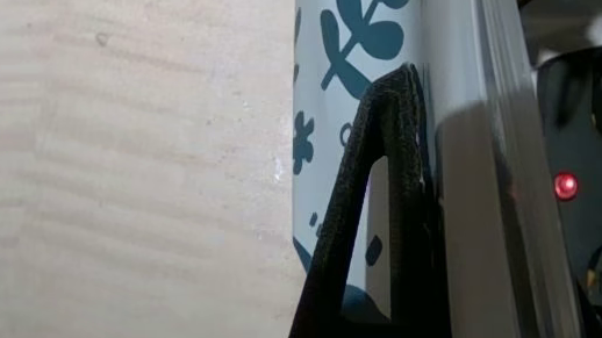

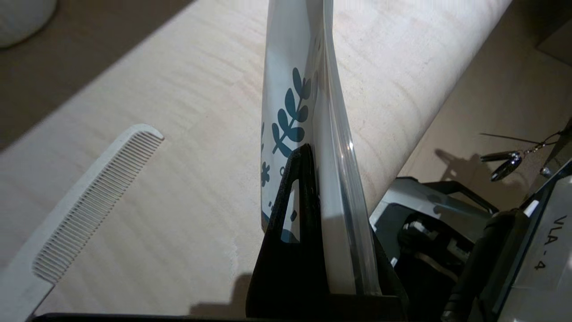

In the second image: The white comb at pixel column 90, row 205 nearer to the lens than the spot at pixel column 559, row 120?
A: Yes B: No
A
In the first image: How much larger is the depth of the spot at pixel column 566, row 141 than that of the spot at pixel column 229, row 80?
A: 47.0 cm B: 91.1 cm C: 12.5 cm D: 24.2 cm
A
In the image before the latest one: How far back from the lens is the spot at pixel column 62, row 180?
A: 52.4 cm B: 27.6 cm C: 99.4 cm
B
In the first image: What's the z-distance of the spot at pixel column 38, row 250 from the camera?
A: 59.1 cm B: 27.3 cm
B
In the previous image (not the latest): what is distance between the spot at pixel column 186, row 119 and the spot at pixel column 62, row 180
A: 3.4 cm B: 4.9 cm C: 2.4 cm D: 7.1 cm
B
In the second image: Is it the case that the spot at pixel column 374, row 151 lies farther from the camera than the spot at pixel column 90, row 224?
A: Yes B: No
A
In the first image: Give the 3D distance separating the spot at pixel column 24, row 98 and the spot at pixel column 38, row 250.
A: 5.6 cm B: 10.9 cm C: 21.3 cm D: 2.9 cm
A
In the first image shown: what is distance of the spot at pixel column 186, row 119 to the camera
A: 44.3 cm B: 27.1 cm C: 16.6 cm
B
